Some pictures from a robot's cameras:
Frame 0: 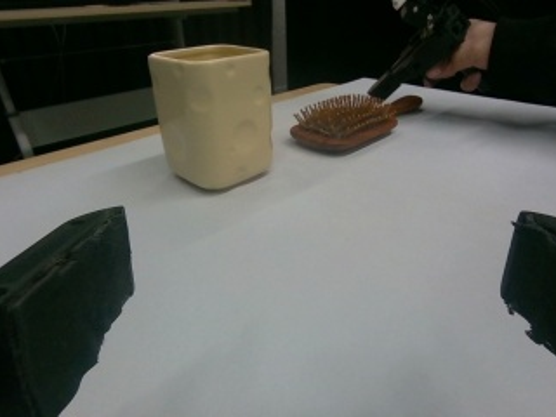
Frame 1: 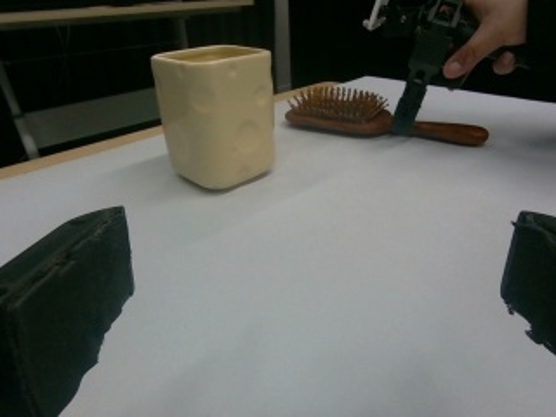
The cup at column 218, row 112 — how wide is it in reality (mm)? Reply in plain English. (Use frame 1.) The cup at column 218, row 112 is approximately 98 mm in width.
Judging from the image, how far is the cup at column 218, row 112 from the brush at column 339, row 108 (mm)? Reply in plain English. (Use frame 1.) The cup at column 218, row 112 and the brush at column 339, row 108 are 202 mm apart.
